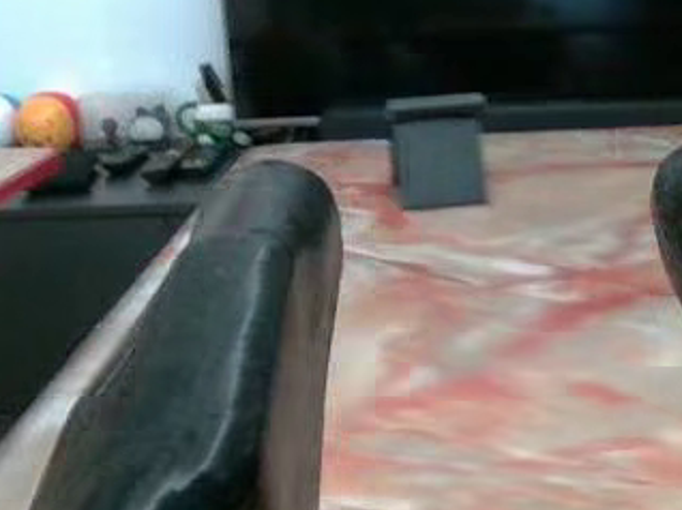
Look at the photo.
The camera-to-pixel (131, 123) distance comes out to 150.4 cm.
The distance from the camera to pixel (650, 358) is 37.8 cm.
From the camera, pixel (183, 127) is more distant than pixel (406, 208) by 89.2 cm.
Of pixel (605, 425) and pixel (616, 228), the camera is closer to pixel (605, 425).
